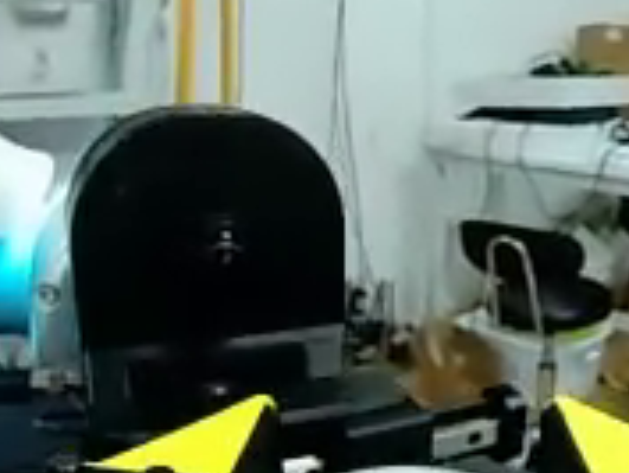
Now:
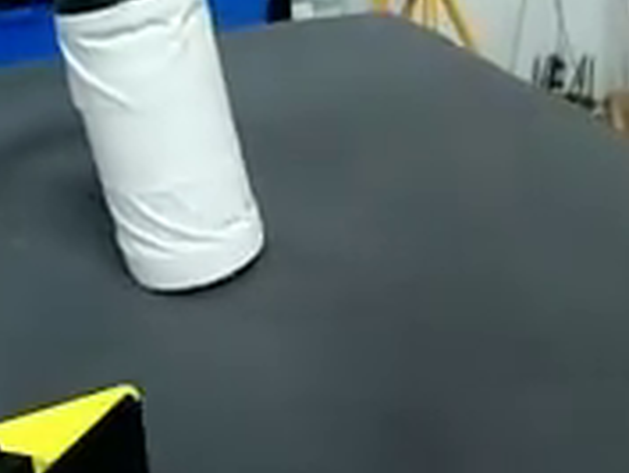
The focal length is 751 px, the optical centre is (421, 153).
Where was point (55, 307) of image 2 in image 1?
out of view
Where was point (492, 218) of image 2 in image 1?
out of view
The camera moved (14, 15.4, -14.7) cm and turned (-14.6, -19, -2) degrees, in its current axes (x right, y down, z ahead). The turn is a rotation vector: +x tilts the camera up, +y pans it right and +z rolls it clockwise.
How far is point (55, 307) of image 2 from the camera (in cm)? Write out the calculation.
Match in image 1: out of view, so can't triangulate
Depth by eye ≈ 28.5 cm
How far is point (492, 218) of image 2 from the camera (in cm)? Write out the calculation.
Match in image 1: out of view, so can't triangulate
Depth by eye ≈ 35.6 cm
